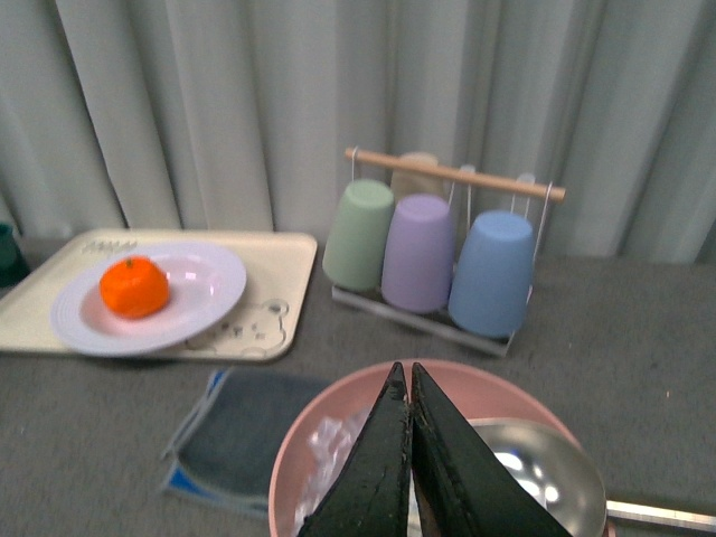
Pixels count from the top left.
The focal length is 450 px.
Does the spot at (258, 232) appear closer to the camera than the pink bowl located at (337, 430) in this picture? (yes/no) no
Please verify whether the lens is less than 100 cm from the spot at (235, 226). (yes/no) yes
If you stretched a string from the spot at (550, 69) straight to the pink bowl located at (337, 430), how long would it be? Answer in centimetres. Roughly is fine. Approximately 49 cm.
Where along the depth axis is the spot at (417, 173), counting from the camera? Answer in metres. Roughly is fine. I'd say 0.51 m.
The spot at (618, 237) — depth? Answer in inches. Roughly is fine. That's 26 in.
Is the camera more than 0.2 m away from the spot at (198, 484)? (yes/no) yes
